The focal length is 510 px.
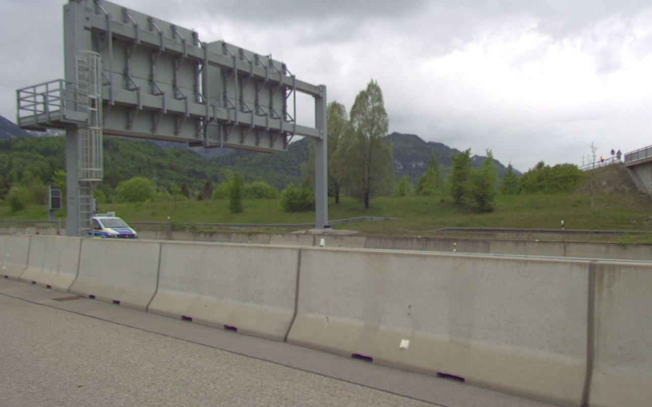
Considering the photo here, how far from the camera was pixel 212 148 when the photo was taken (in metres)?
25.1

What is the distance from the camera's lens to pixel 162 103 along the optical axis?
21.6 meters

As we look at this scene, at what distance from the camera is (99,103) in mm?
19052

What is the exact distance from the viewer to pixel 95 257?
1069cm

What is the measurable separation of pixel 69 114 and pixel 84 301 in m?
9.40

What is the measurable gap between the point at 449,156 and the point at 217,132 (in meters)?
39.4

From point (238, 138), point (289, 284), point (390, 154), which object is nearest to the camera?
point (289, 284)

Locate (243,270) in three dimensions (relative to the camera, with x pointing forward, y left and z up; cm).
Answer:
(712, 114, -91)

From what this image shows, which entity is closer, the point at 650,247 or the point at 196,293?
the point at 196,293

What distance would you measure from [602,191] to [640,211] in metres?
8.56

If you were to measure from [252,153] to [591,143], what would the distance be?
34.2 m

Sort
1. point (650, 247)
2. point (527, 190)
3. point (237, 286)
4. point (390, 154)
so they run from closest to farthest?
point (237, 286) < point (650, 247) < point (390, 154) < point (527, 190)

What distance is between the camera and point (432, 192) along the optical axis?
71.4 m

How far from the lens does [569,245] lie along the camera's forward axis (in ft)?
72.1

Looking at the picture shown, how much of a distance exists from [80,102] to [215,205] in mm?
60113

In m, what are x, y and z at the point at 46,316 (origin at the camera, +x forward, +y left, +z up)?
(8.40, 4.44, -1.76)

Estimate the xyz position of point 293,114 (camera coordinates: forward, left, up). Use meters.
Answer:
(28.38, 1.77, 4.79)

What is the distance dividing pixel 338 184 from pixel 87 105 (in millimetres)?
42399

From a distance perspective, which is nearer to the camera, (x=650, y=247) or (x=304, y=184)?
(x=650, y=247)

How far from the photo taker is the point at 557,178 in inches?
2421

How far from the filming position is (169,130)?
74.4 ft

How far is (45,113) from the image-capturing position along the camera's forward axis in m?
19.5

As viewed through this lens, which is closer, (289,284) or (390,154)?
(289,284)
